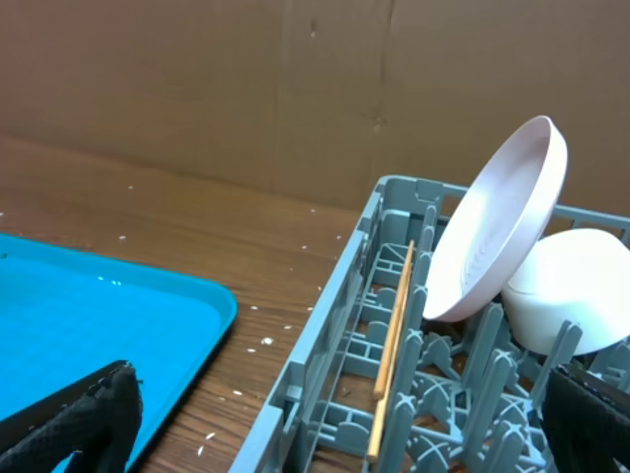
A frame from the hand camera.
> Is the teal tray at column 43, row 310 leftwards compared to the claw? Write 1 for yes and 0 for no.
1
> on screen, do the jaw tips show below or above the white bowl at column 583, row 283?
below
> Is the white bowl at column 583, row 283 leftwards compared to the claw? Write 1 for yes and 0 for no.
0
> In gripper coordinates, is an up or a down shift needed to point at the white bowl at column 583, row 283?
down
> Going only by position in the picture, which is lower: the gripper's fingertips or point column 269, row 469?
point column 269, row 469
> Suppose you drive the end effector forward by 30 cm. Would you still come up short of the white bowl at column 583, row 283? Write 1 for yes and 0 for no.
0
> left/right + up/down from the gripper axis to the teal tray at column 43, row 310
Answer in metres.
left 0.265 m and down 0.145 m
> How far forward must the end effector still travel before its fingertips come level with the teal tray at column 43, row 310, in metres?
0.238 m
